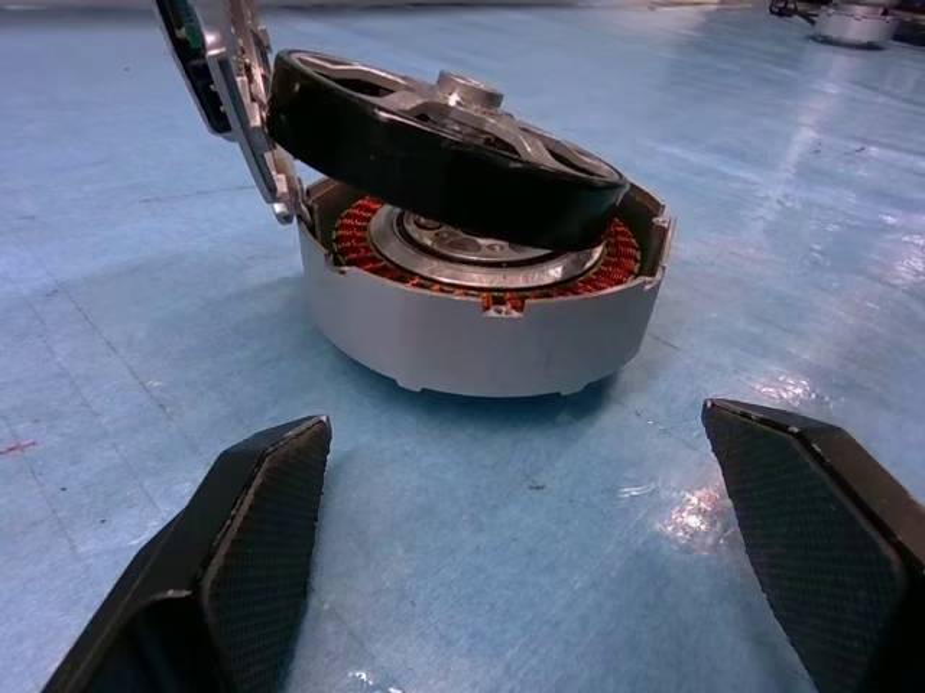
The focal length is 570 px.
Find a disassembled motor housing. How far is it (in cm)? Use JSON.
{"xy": [483, 259], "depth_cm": 12.1}
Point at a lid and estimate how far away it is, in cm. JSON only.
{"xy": [217, 36], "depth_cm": 9.0}
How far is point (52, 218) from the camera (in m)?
0.18
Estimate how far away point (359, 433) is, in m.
0.12
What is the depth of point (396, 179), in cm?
9.5
